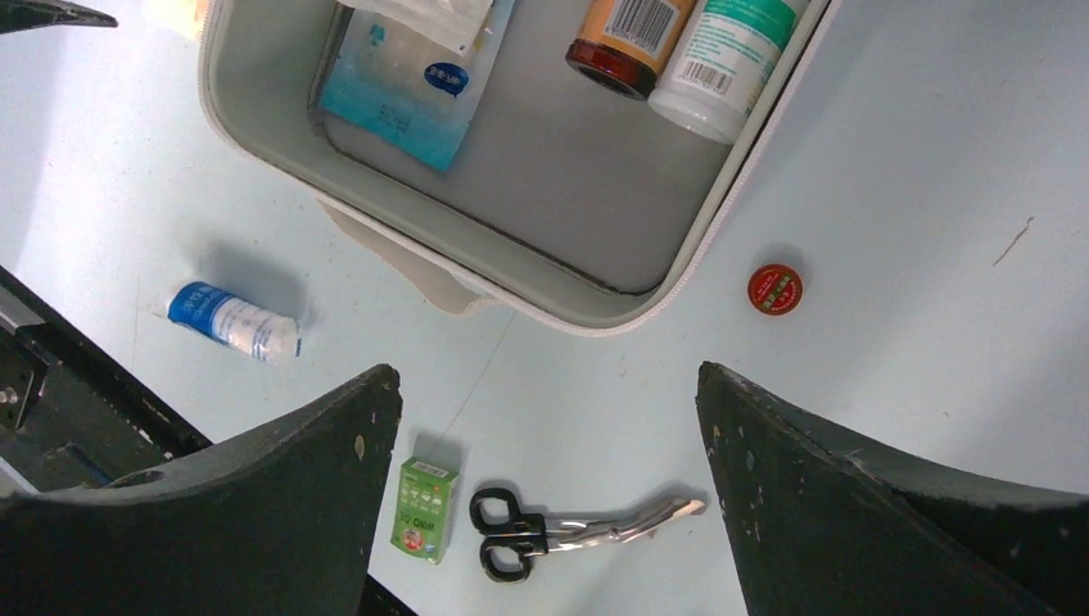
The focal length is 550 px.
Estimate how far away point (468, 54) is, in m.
0.296
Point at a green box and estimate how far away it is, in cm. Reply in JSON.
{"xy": [425, 490], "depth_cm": 34.1}
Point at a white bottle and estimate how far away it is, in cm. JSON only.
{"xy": [735, 37], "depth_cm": 22.6}
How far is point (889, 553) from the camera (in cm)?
6.6
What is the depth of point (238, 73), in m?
0.274
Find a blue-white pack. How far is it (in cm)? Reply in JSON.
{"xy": [402, 86], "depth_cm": 31.1}
